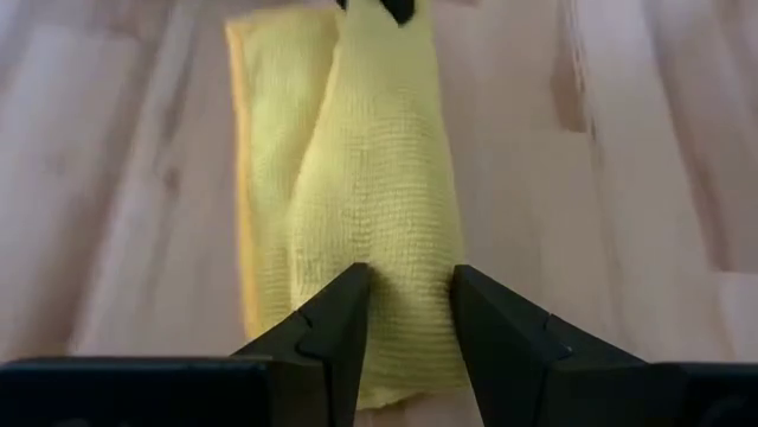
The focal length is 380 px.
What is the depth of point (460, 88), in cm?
16.3
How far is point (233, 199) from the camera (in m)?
0.134
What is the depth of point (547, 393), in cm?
5.8
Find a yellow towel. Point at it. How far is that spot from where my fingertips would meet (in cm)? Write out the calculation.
Where the fingertips would meet: at (417, 284), depth: about 11.0 cm
Yellow towel: at (346, 190), depth: about 11.2 cm
Forward = object depth - fingertip depth = 11.2 - 11.0 = 0.2 cm
Right of the fingertips: about -2.1 cm
Down from the fingertips: about -2.7 cm
Total distance = sqrt(forward^2 + right^2 + down^2) = sqrt(0.2^2 + (-2.1)^2 + (-2.7)^2) = 3.4 cm
